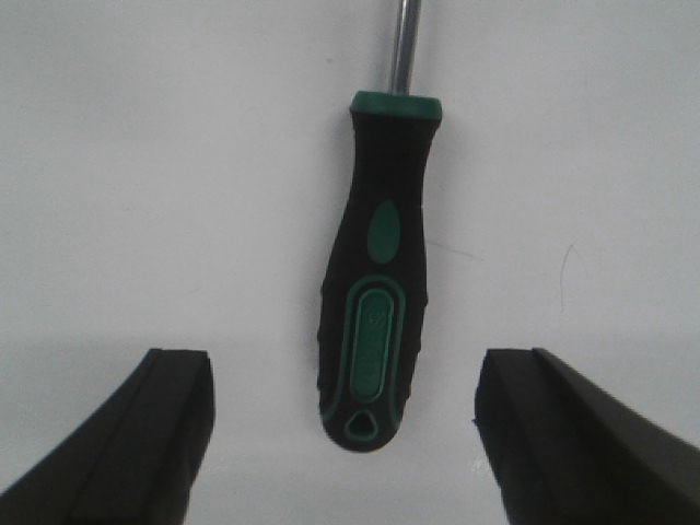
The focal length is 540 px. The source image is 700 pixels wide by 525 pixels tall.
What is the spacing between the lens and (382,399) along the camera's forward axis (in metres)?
0.176

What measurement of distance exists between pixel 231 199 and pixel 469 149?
7.8cm

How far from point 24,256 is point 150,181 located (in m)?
0.053

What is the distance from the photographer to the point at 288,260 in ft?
0.601

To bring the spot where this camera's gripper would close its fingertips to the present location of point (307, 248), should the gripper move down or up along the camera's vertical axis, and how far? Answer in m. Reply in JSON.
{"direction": "up", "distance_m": 0.029}

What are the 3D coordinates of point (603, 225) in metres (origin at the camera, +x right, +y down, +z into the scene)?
(0.081, -0.007, 0.176)

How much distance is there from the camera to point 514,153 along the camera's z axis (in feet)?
0.556

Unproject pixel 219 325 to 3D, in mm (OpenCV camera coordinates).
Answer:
(-46, 28, 191)

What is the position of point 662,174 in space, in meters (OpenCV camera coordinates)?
(0.097, -0.023, 0.170)

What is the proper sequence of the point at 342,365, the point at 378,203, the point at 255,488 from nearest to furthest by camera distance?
the point at 378,203 < the point at 342,365 < the point at 255,488

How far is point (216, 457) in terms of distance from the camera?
20.8 cm

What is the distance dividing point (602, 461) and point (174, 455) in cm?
7.5

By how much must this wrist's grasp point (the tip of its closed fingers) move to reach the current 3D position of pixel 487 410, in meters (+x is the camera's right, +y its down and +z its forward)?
(0.035, 0.012, 0.019)

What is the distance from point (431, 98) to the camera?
14.7cm

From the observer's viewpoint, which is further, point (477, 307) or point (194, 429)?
point (477, 307)

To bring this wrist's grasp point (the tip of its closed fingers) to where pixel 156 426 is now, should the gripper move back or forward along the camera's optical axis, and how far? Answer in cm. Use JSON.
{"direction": "back", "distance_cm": 2.6}

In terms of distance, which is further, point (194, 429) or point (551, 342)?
point (551, 342)

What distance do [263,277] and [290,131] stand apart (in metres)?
0.050

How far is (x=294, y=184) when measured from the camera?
17.5cm

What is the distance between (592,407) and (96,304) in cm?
16.2

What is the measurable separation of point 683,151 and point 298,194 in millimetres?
120

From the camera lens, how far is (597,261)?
0.179 metres

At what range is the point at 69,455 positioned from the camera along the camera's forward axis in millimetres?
80

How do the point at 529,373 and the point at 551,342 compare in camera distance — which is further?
the point at 551,342

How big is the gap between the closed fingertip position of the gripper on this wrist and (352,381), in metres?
0.058

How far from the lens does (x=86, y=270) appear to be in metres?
0.187

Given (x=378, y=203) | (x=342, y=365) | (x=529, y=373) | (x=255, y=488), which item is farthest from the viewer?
(x=255, y=488)
